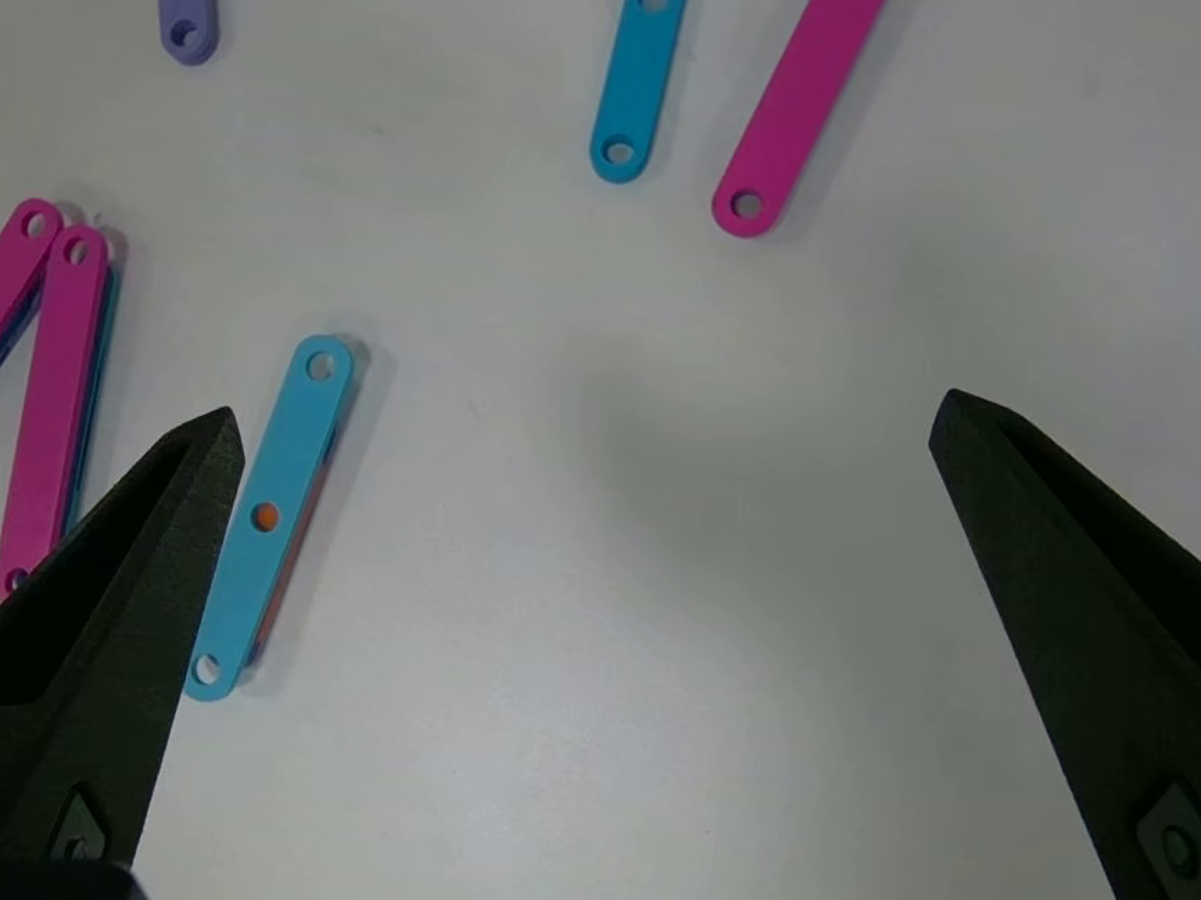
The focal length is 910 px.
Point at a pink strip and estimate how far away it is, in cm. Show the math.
Position in the image: (785, 125)
Edge pixels: (774, 72), (835, 102)
Size in the image = sqrt((835 - 774)**2 + (102 - 72)**2) = 68 px
Actual size ~ 2.0 cm
Depth = focal length * actual size / size in the image = 910 * 2.0 / 68 = 26.8 cm
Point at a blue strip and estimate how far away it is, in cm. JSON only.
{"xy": [631, 101], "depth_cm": 27.8}
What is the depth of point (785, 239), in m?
0.273
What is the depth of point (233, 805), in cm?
28.4
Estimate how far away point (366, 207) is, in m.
0.298
